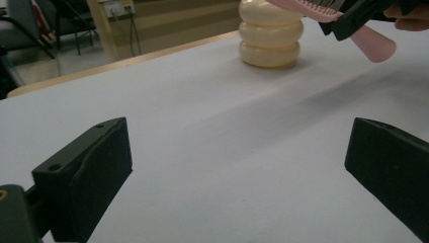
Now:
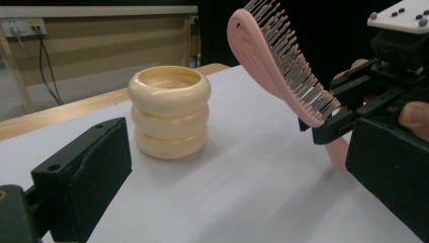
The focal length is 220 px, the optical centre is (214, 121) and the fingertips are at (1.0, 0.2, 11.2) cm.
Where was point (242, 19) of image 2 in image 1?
out of view
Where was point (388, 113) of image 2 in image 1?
out of view
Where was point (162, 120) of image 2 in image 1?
[266, 30]
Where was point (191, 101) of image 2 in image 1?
[291, 12]
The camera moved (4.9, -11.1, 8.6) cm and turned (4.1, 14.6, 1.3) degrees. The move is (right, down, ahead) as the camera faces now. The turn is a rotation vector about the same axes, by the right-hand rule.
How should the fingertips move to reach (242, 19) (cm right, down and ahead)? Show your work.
Match in image 1: out of view, so can't triangulate
Estimated depth ≈ 14.7 cm
Right of the camera = (x − centre x) × depth / focal length = (242 − 214) × 14.7 / 220 = 1.9 cm
Down from the camera = (y − centre y) × depth / focal length = (19 − 121) × 14.7 / 220 = -6.8 cm
From the fingertips = (right, down, depth) − fingertips = (1.9, -6.8, 14.7) − (1.0, 0.2, 11.2) = (0.9, -7.0, 3.5) cm
Between the fingers? no
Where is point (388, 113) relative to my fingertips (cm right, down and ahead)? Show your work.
Match in image 1: out of view, so can't triangulate
Estimated depth ≈ 19.7 cm
Right of the camera = (x − centre x) × depth / focal length = (388 − 214) × 19.7 / 220 = 15.6 cm
Down from the camera = (y − centre y) × depth / focal length = (113 − 121) × 19.7 / 220 = -0.7 cm
From the fingertips = (right, down, depth) − fingertips = (15.6, -0.7, 19.7) − (1.0, 0.2, 11.2) = (14.6, -0.9, 8.5) cm
Between the fingers? no
